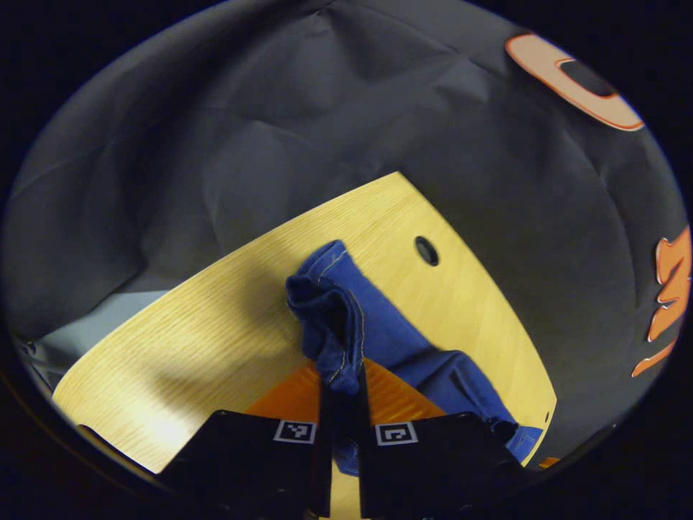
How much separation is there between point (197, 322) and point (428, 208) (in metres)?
0.44

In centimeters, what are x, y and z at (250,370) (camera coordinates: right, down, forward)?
(-6.6, 8.6, 13.4)

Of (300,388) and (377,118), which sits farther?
(377,118)

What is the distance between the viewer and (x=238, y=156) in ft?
1.35

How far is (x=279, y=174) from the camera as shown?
1.514 feet

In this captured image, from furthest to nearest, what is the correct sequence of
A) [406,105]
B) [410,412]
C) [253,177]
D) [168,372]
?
[253,177]
[406,105]
[168,372]
[410,412]

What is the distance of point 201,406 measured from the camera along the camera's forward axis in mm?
99

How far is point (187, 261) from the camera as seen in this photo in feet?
2.15

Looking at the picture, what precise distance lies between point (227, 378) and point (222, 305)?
5.9cm

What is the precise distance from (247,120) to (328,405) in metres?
0.51

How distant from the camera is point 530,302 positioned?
1.333 feet

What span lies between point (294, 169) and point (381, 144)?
19.2 centimetres

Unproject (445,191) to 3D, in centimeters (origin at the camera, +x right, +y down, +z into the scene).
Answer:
(19.5, -15.4, 40.6)

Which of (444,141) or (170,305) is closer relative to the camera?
(170,305)

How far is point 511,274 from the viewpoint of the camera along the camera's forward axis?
0.41 metres

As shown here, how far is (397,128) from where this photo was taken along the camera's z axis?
36.6 cm

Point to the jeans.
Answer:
[346, 325]

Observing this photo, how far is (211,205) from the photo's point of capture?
50.1cm
